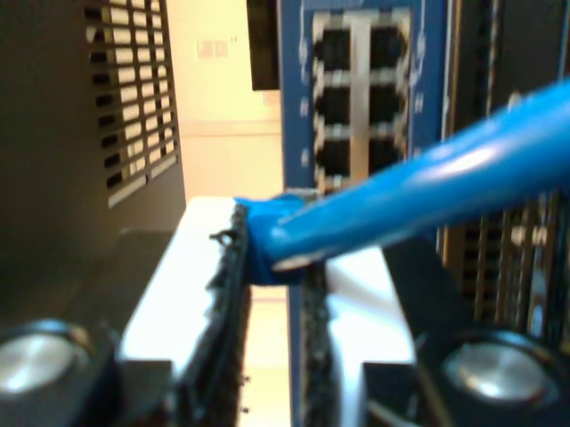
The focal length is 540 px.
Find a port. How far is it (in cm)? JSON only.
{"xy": [386, 39], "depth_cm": 16.0}
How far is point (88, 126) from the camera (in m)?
0.394
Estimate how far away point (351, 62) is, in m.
0.164
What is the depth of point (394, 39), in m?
0.160
